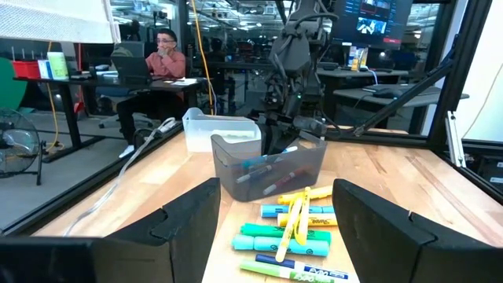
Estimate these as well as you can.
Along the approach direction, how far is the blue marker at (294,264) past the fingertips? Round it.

5 inches forward.

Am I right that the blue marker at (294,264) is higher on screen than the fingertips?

No.

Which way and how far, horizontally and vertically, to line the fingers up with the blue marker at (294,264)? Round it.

Move 1 inch right and 7 inches down to align with the blue marker at (294,264).

